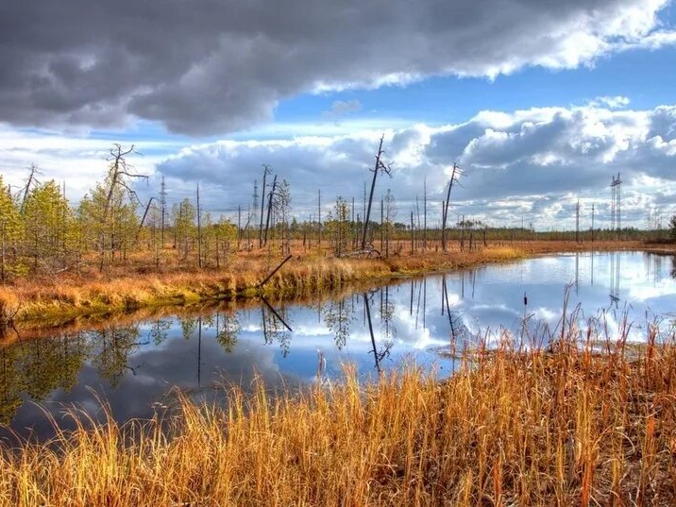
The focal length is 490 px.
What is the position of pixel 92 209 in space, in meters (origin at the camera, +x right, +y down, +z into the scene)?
(-15.53, -2.81, 31.92)

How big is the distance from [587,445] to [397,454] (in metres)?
2.20

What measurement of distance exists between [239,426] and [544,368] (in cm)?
431

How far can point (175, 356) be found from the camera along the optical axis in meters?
14.6

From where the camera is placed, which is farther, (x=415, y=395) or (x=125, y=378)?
(x=125, y=378)

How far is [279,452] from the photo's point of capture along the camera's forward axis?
5.27 meters

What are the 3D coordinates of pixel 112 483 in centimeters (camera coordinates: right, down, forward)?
(-208, 214, 465)

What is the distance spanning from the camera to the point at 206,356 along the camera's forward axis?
47.8ft

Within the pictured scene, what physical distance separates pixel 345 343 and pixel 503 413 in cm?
1050

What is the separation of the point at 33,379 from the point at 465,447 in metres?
11.3

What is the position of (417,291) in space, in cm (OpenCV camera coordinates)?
(479, 227, 2948)

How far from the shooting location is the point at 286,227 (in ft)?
152

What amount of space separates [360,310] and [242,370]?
1103 cm

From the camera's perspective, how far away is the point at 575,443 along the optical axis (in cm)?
464

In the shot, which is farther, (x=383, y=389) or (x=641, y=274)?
(x=641, y=274)

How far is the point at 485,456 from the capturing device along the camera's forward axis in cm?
474

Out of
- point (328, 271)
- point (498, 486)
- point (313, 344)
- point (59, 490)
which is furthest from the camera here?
point (328, 271)

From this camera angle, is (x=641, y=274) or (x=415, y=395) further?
(x=641, y=274)

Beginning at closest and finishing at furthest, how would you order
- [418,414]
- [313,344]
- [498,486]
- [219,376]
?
[498,486] → [418,414] → [219,376] → [313,344]

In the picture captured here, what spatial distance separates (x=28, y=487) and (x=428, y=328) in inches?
571

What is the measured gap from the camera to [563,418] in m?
5.23

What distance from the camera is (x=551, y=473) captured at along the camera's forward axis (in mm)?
4555

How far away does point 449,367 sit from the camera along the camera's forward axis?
1127 cm
